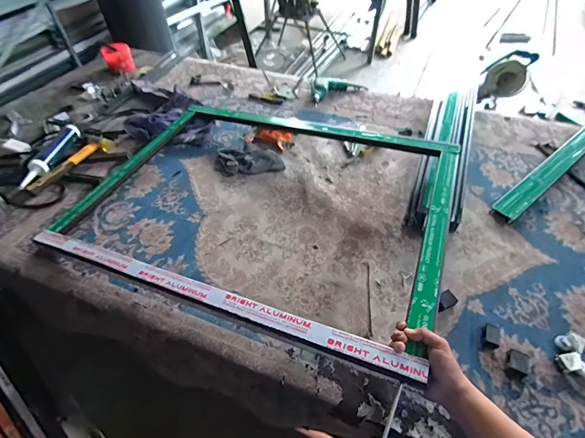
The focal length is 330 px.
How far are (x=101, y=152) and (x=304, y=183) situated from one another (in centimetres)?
70.8

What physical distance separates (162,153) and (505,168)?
1137 millimetres

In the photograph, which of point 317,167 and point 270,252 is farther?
point 317,167

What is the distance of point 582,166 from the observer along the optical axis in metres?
1.11

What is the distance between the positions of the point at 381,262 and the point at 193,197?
0.57 m

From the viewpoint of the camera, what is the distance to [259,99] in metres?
1.37

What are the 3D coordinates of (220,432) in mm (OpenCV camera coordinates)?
(-261, 781, 1191)

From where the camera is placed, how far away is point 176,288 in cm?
65.5

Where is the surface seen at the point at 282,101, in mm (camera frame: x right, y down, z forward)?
(-43, -481, 1335)

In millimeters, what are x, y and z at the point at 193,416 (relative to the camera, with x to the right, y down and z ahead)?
(-366, 734, 1212)

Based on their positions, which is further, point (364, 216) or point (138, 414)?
point (138, 414)

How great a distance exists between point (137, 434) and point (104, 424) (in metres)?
0.13

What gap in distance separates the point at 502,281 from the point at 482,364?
0.748ft

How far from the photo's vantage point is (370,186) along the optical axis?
1016 millimetres

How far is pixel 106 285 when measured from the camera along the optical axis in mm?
759

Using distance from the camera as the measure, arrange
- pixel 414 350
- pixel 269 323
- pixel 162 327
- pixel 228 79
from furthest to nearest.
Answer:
pixel 228 79, pixel 162 327, pixel 269 323, pixel 414 350

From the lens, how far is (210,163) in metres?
1.09

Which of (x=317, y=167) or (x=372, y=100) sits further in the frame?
(x=372, y=100)

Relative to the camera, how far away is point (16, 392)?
95.4 cm

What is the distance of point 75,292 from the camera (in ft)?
2.49

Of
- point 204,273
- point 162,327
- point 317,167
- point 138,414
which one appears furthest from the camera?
point 138,414

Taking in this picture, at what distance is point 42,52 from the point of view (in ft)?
5.43

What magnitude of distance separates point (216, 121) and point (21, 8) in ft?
4.40
